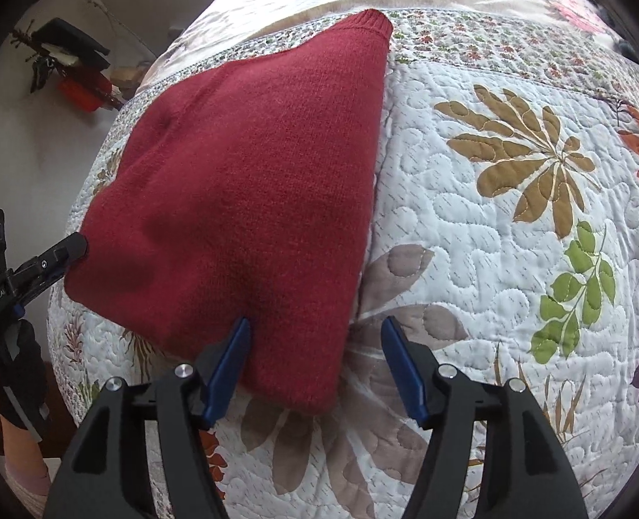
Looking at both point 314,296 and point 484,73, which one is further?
point 484,73

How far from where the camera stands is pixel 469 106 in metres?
0.149

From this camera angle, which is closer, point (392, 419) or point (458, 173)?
point (392, 419)

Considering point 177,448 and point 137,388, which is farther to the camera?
point 137,388

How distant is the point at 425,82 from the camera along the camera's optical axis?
16.7cm

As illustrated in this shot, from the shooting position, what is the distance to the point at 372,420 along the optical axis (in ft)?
0.394

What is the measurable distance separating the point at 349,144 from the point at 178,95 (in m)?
0.204

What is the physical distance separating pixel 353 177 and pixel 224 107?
11.8 centimetres

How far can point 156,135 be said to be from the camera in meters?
0.184

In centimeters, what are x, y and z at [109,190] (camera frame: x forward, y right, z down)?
(15.6, -17.7, -5.8)

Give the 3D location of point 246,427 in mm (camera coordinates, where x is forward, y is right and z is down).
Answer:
(145, -50, 117)

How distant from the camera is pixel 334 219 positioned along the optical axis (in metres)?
0.117

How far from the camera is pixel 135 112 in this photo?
39.1 centimetres

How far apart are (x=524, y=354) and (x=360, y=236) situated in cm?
11.5

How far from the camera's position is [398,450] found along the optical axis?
0.359 feet

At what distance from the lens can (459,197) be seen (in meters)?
0.136

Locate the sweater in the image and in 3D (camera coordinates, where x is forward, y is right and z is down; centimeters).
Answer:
[254, 186], at (12.1, -3.3, -3.7)

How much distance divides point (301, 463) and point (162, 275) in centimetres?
14.8
